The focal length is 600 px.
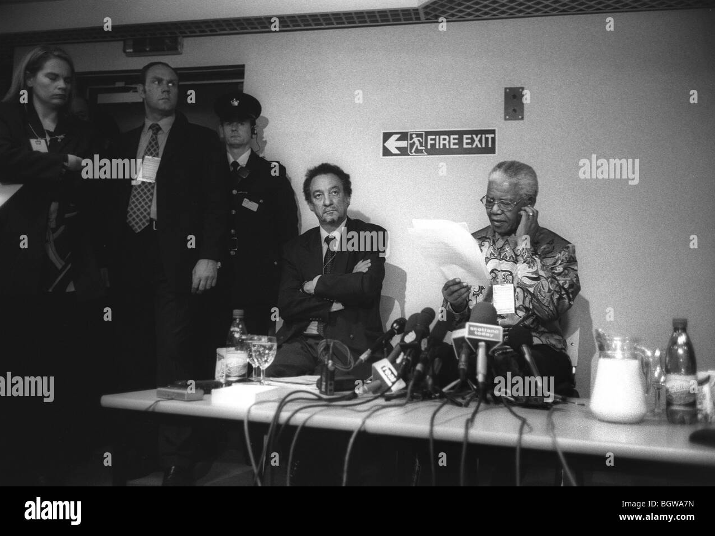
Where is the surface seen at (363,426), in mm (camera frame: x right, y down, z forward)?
(12, 336, 1268)

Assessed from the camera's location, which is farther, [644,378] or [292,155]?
[292,155]

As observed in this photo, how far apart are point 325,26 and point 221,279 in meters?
1.57

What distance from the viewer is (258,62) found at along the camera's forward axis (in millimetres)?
3541

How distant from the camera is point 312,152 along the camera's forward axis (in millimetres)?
3476

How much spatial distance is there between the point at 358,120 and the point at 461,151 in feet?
2.03

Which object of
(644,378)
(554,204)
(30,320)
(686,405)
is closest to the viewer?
(686,405)

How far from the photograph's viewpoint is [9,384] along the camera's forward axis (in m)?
2.60

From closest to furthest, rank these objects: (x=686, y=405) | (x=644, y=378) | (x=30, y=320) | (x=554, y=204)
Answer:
(x=686, y=405) < (x=644, y=378) < (x=30, y=320) < (x=554, y=204)

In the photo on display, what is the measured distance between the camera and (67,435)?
2.83 metres

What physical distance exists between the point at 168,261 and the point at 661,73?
2657mm

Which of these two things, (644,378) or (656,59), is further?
(656,59)

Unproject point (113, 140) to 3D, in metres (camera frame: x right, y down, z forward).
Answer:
(-1.22, -0.64, 2.99)

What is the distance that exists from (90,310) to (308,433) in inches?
69.7

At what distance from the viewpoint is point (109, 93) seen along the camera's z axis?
3.79 meters

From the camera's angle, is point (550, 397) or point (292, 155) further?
point (292, 155)

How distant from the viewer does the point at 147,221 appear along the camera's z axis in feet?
9.41

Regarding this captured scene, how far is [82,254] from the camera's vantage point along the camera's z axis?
8.81 ft

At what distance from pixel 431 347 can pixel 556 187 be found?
1916mm

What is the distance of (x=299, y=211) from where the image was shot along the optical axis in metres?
3.49

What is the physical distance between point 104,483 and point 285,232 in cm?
152

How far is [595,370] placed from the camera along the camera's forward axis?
10.1 ft

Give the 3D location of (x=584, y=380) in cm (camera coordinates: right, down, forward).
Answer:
(117, 58, 308)
